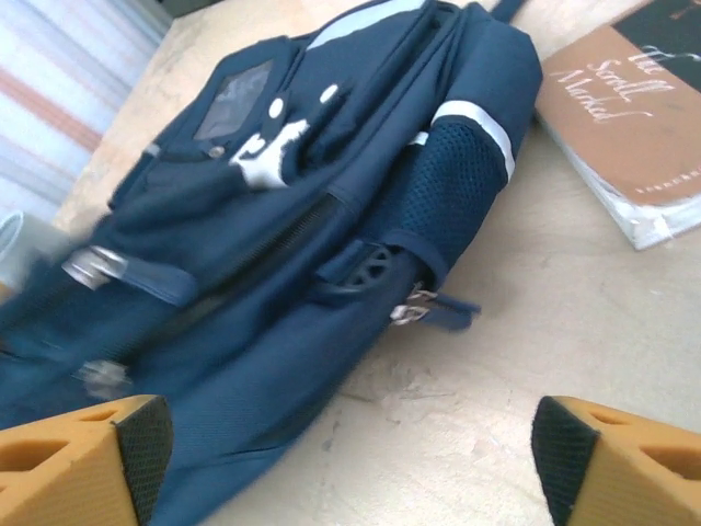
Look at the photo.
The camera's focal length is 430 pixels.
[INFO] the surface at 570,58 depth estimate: 0.28 meters
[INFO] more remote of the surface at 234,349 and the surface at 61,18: the surface at 61,18
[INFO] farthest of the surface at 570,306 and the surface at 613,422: the surface at 570,306
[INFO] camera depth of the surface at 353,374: 0.27 meters
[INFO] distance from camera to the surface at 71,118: 0.69 meters
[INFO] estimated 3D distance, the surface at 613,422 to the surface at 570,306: 0.16 meters
